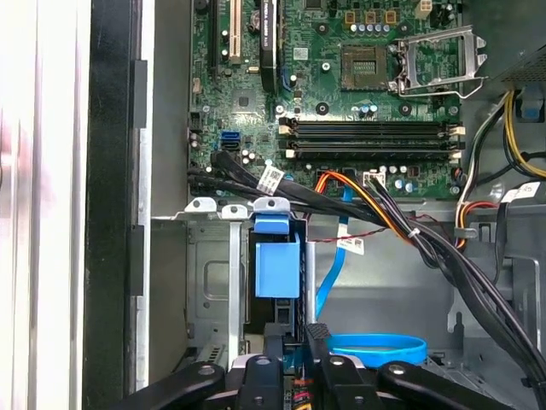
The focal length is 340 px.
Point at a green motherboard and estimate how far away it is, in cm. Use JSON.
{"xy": [334, 73], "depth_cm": 30.8}
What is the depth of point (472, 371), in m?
0.288
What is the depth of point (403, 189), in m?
0.302
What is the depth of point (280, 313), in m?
0.169
